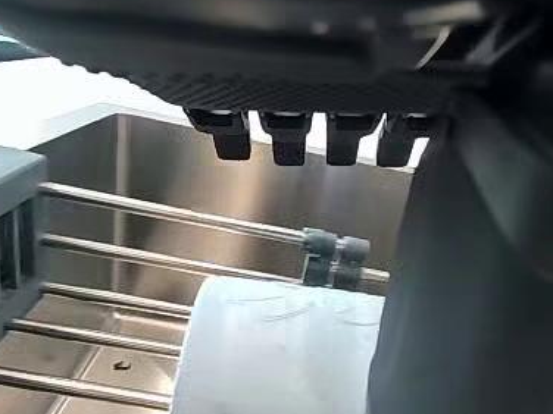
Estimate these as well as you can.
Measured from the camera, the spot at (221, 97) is 71 millimeters away.
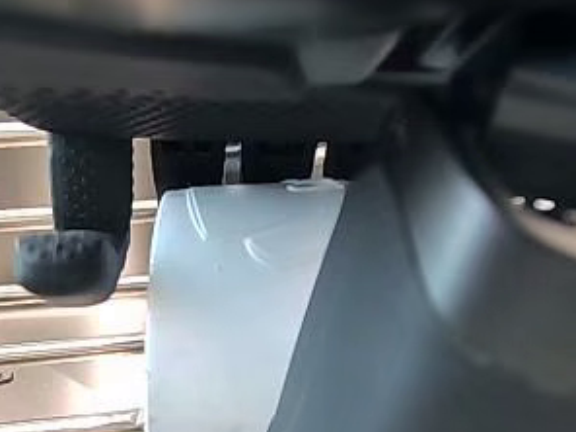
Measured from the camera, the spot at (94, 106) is 64 millimeters away.
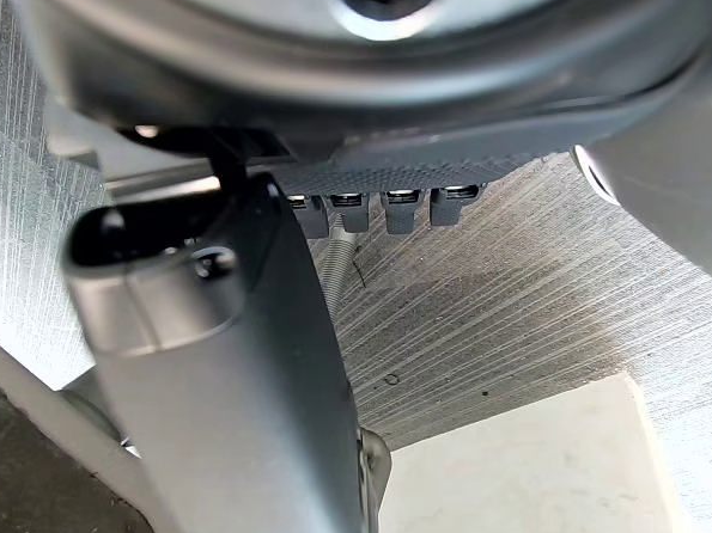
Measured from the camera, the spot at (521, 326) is 700 millimeters away.
